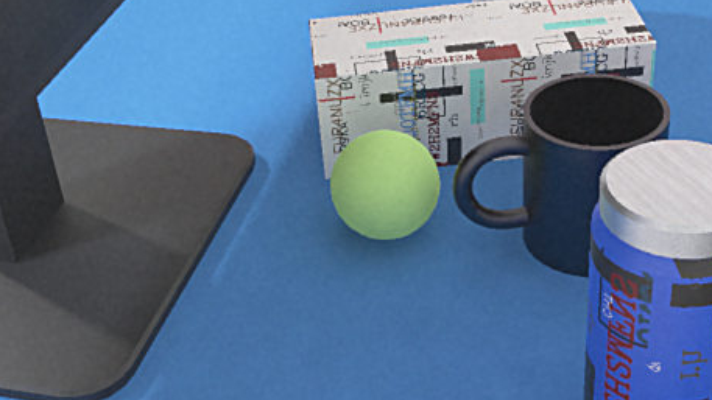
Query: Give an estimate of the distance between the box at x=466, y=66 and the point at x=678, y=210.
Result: Around 24.2 centimetres.
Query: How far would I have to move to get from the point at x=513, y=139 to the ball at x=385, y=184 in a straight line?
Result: Around 6.7 centimetres.
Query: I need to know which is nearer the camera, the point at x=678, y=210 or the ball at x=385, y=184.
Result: The point at x=678, y=210.
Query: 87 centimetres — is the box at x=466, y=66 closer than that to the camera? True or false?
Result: True.
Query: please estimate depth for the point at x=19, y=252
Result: Around 62.2 centimetres.
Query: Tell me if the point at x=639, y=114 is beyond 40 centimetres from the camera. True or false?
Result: True.
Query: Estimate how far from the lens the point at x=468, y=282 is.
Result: Around 59.7 centimetres.
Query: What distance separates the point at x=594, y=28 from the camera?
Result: Around 66.1 centimetres.
